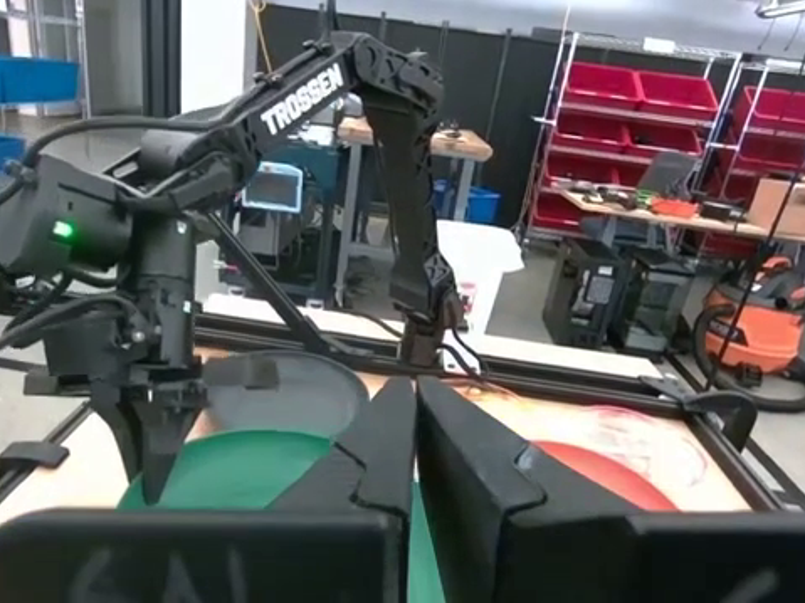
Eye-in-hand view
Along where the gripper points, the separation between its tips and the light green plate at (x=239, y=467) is 11.8 inches.
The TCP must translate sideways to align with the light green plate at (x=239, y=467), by 4.5 inches to the left.
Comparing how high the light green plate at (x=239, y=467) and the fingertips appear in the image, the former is lower.
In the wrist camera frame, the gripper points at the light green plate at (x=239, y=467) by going down.
